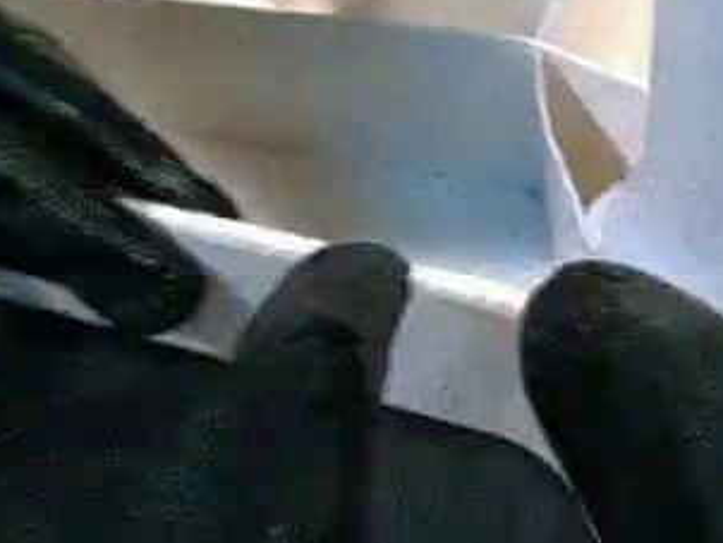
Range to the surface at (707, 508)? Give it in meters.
Approximately 0.076 m.

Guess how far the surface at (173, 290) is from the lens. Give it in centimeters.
It's about 16.9 cm away.

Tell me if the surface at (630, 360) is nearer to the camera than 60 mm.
Nope.

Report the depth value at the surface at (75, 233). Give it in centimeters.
Maybe 16.6 cm.

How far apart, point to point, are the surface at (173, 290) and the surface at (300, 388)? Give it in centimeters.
About 8.8 cm, straight-line.

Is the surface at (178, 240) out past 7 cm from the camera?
Yep.

